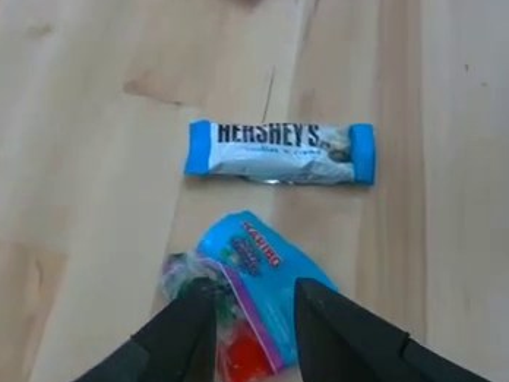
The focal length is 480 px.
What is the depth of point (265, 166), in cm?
23.1
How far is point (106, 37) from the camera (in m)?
0.27
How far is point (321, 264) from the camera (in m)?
0.22
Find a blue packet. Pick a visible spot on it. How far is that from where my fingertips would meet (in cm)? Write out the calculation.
Where the fingertips would meet: at (257, 298), depth ≈ 11.0 cm
Blue packet: at (288, 152), depth ≈ 23.2 cm
Forward = object depth − fingertip depth = 23.2 − 11.0 = 12.2 cm
Right of the fingertips ≈ 2.7 cm
Down from the fingertips ≈ -4.9 cm
Total distance = √(forward² + right² + down²) = √(12.2² + 2.7² + (-4.9)²) = 13.4 cm
